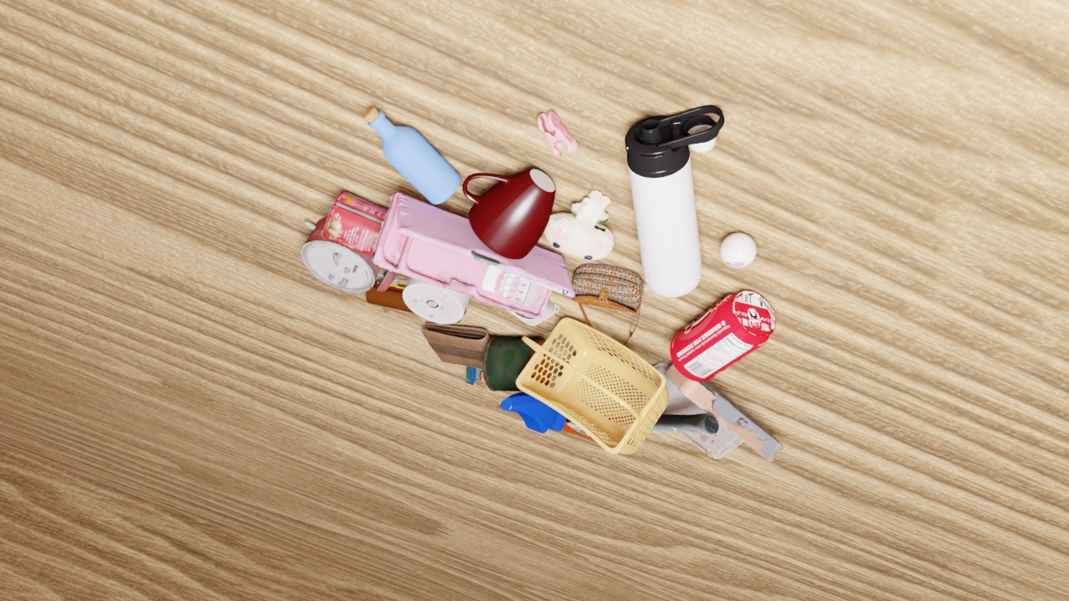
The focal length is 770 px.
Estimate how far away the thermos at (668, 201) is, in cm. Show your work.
Edges: (691, 108), (663, 296)
True size across the view ≈ 20.6 cm
Size in the image = √((691 - 663)² + (296 - 108)²) = 190 px
Depth = focal length × true size / size in the image = 770 × 20.6 / 190 = 83.5 cm
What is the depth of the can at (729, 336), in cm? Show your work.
Edges: (675, 367), (769, 304)
True size across the view ≈ 14.6 cm
Size in the image = √((769 - 675)² + (367 - 304)²) = 113 px
Depth = focal length × true size / size in the image = 770 × 14.6 / 113 = 99.5 cm
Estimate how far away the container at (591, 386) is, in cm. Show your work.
Edges: (521, 338), (651, 429)
True size across the view ≈ 21.5 cm
Size in the image = √((651 - 521)² + (429 - 338)²) = 159 px
Depth = focal length × true size / size in the image = 770 × 21.5 / 159 = 104.1 cm
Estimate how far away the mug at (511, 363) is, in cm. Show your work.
Edges: (508, 335), (508, 391)
True size across the view ≈ 8.5 cm
Size in the image = 391 - 335 = 56 px
Depth = focal length × true size / size in the image = 770 × 8.5 / 56 = 116.9 cm
